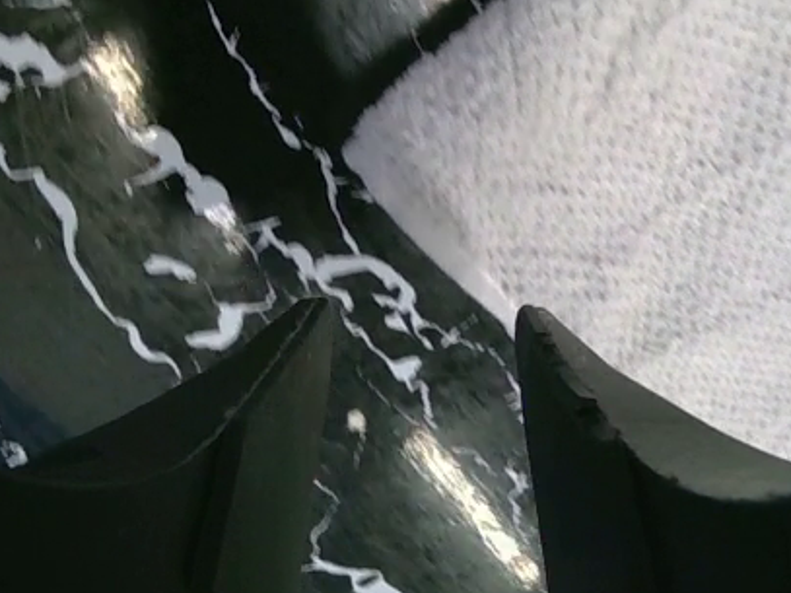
My fingers vs the towel at (743, 139): how far apart, left to right? (in inches) No need to be exact. Write numbers in words. right by three inches
1 inch forward along the gripper axis — would that still leave it short of the towel at (743, 139)? True or false? true
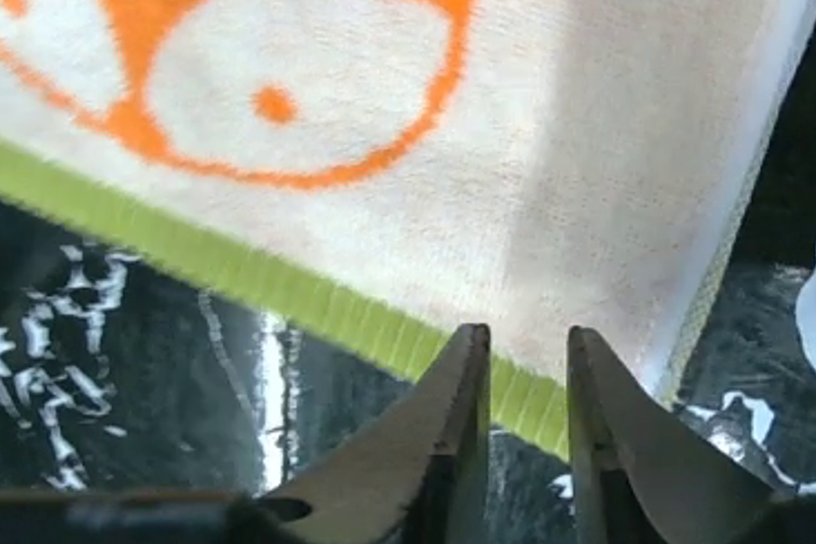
My fingers vs the towel at (382, 7): how far apart, left to right? (in inches) No need to be exact. Write numbers in words. left by one inch
1 inch forward along the gripper axis — would that still leave it short of the towel at (382, 7)? True or false? true
